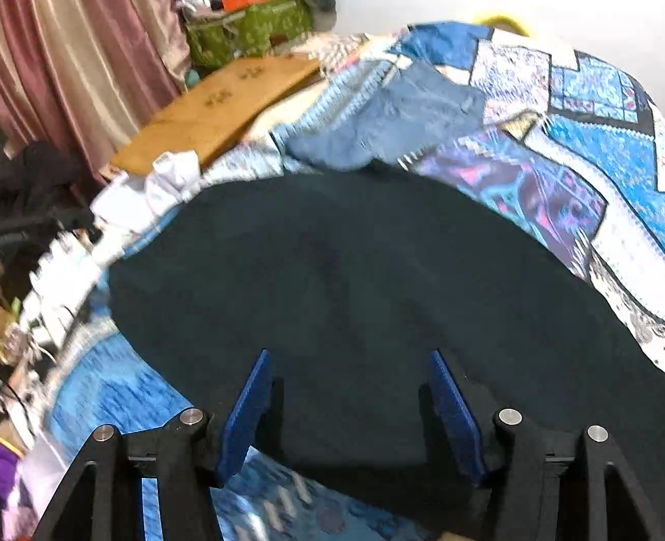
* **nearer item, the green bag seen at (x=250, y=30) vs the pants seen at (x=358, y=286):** the pants
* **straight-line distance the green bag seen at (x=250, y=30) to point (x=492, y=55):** 115.4 centimetres
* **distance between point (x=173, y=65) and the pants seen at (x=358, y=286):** 179.2 centimetres
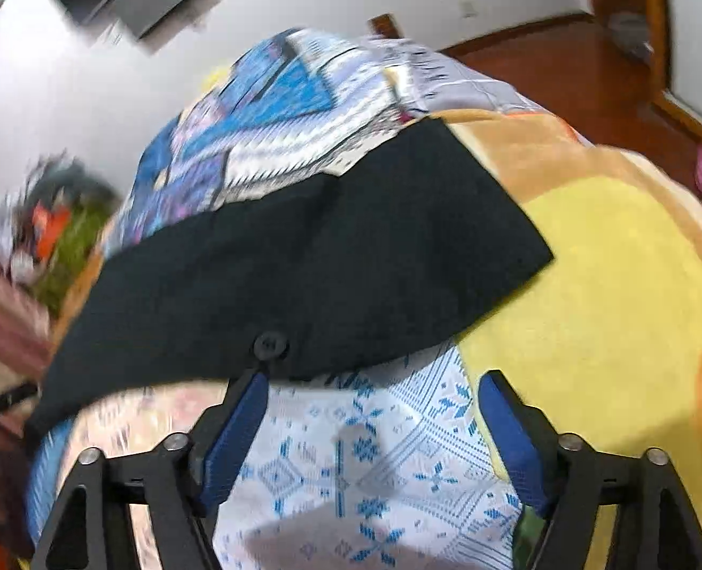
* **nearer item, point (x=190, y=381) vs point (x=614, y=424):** point (x=614, y=424)
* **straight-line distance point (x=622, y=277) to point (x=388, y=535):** 15.8 centimetres
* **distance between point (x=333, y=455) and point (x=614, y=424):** 13.3 centimetres
